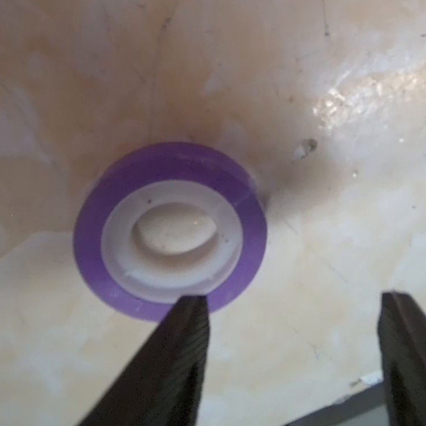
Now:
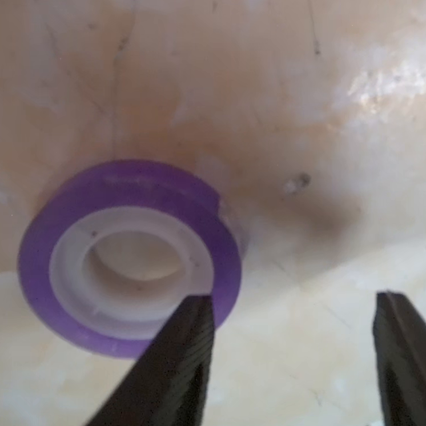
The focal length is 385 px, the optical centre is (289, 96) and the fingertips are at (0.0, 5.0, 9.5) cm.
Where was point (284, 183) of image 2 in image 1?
[295, 147]
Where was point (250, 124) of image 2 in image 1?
[270, 95]
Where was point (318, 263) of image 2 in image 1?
[321, 222]
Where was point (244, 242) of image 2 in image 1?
[266, 209]
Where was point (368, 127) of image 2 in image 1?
[366, 99]
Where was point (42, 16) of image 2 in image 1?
out of view
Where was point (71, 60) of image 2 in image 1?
[120, 35]
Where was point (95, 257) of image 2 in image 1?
[137, 226]
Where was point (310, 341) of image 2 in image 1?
[312, 296]
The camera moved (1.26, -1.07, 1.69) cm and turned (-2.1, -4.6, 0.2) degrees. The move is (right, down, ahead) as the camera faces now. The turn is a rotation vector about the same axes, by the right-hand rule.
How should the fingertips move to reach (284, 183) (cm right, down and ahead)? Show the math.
Match in image 1: (295, 147)
Lens distortion: small
With the camera's turn undone = (295, 147) rotated by (2.1, 4.6, -0.2) degrees = (326, 133)
Disparity in y = 133 - 183 = -50 px
Pixels from centre = 133 - 96 = 37 px
Depth = (focal length · move down - pixels from centre · move ahead) / disparity = (385 · (-1.07) - 37 · 1.69) / (-50) = (-411.95 - 62.53) / (-50) = -474.48 / (-50) = 9.5 cm
Right of the camera = (x - centre x) · depth / focal length = (284 - 289) · 9.5 / 385 = -0.1 cm
Down from the camera = (y - centre y) · depth / focal length = (183 - 96) · 9.5 / 385 = 2.1 cm
Offset = (right, down, depth) - fingertips = (-0.1, 2.1, 9.5) - (0.0, 5.0, 9.5) = (-0.1, -2.9, 0.0) cm
Between the fingers? no
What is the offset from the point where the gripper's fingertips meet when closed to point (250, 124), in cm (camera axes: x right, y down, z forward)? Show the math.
Match in image 1: (270, 95)
Lens distortion: small
With the camera's turn undone = (270, 95) rotated by (2.1, 4.6, -0.2) degrees = (301, 81)
Disparity in x = 301 - 250 = 51 px
Pixels from centre = 301 - 289 = 12 px
Depth = (focal length · move right - pixels from centre · move ahead) / disparity = (385 · 1.26 - 12 · 1.69) / 51 = (485.1 - 20.28) / 51 = 464.82 / 51 = 9.1 cm
Right of the camera = (x - centre x) · depth / focal length = (250 - 289) · 9.1 / 385 = -0.9 cm
Down from the camera = (y - centre y) · depth / focal length = (124 - 96) · 9.1 / 385 = 0.7 cm
Offset = (right, down, depth) - fingertips = (-0.9, 0.7, 9.1) - (0.0, 5.0, 9.5) = (-0.9, -4.3, -0.4) cm
Between the fingers? no
